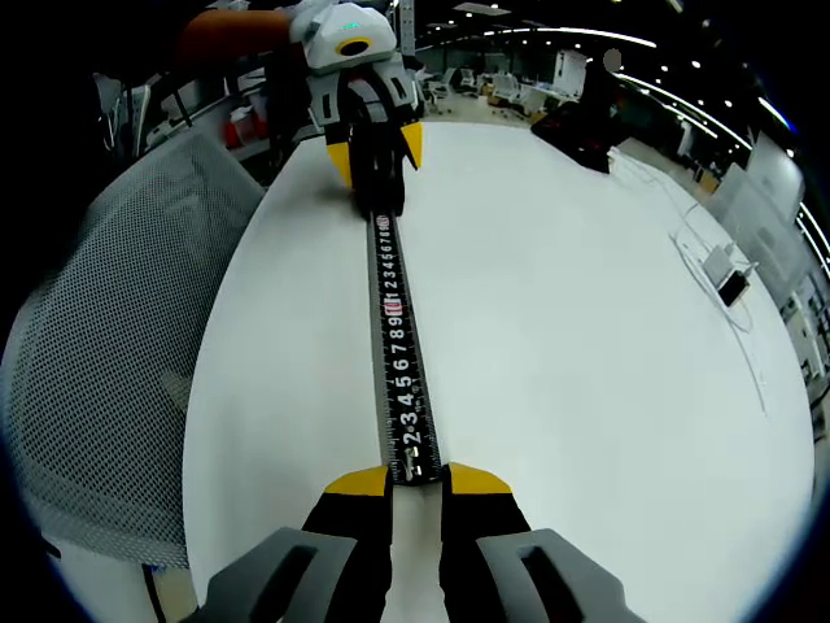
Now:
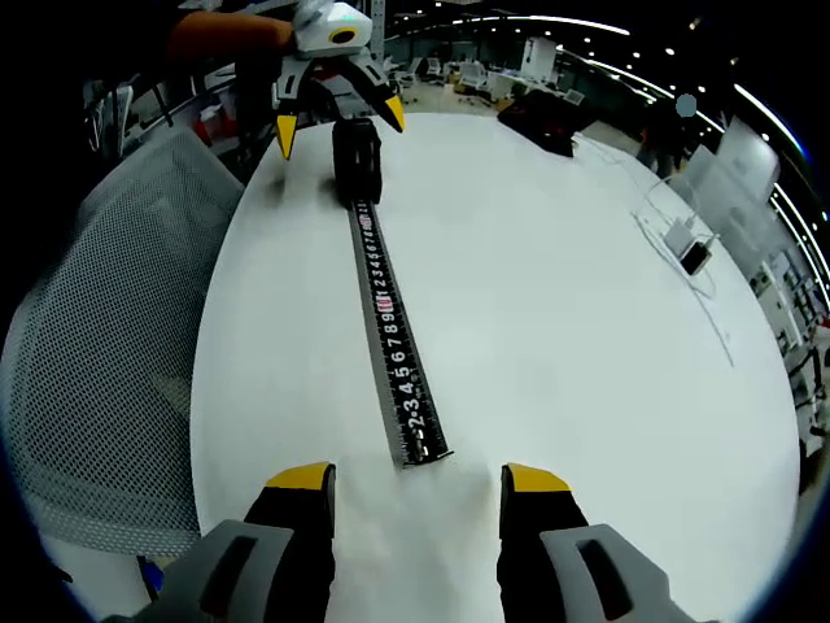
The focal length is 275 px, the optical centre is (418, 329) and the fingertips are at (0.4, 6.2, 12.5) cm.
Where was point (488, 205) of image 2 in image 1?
[518, 223]
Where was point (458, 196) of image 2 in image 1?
[487, 211]
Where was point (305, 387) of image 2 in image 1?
[305, 393]
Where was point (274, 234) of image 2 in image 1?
[287, 243]
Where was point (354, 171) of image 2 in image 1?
[373, 179]
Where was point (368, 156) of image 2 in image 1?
[389, 163]
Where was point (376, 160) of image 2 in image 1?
[398, 168]
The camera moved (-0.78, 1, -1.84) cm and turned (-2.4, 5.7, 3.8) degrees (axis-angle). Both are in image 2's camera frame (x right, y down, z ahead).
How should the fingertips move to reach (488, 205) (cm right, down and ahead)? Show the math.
In image 1: (518, 223)
Lens distortion: small
Corrected for the turn = (518, 223) rotated by (2.4, -5.7, -3.8) degrees = (482, 207)
Shift in x = 482 - 488 = -6 px, too small to triangulate
Depth ≈ 25.1 cm
Right of the camera ≈ 7.0 cm
Down from the camera ≈ -12.4 cm
From the fingertips = (right, down, depth) - fingertips = (7.0, -12.4, 25.1) - (0.4, 6.2, 12.5) = (6.6, -18.6, 12.6) cm
Between the fingers? no
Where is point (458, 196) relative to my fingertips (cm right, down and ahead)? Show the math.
In image 1: (487, 211)
Lens distortion: small
Corrected for the turn = (487, 211) rotated by (2.4, -5.7, -3.8) degrees = (451, 196)
Shift in x = 451 - 458 = -7 px, too small to triangulate
Depth ≈ 25.6 cm
Right of the camera ≈ 4.1 cm
Down from the camera ≈ -13.5 cm
From the fingertips = (right, down, depth) - fingertips = (4.1, -13.5, 25.6) - (0.4, 6.2, 12.5) = (3.7, -19.7, 13.1) cm
Between the fingers? no
